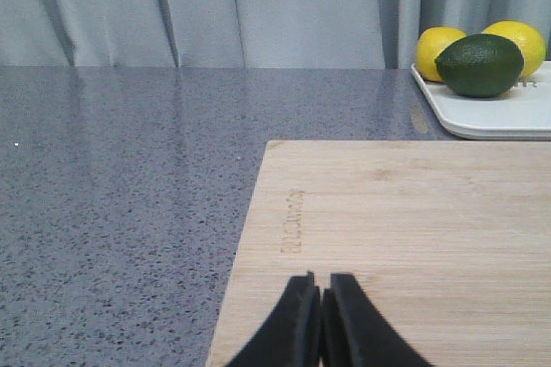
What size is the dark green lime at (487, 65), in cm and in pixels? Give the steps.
Actual size ≈ 8.4 cm
Edge pixels: (437, 65), (523, 65)
Size in pixels = 523 - 437 = 86 px
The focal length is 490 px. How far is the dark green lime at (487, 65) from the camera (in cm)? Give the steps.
Distance from the camera = focal length × actual size / size in pixels = 490 × 8.4 / 86 = 47.9 cm
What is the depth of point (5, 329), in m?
0.215
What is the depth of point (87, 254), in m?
0.267
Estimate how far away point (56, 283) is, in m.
0.244
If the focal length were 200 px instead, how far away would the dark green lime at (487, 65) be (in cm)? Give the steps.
Distance from the camera = focal length × actual size / size in pixels = 200 × 8.4 / 86 = 19.5 cm
